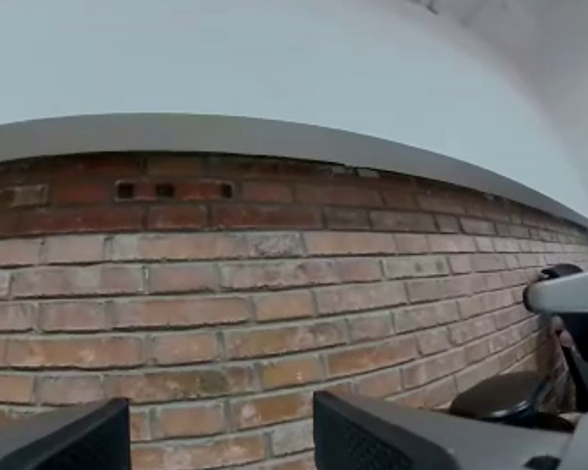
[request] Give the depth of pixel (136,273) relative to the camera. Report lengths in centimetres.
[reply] 37.6 cm
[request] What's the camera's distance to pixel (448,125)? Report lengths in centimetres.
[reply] 67.7 cm
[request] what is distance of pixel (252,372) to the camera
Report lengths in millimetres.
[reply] 390 mm
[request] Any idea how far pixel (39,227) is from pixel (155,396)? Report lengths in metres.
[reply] 0.361 m
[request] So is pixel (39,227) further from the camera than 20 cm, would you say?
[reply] Yes
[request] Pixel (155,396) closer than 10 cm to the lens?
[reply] No
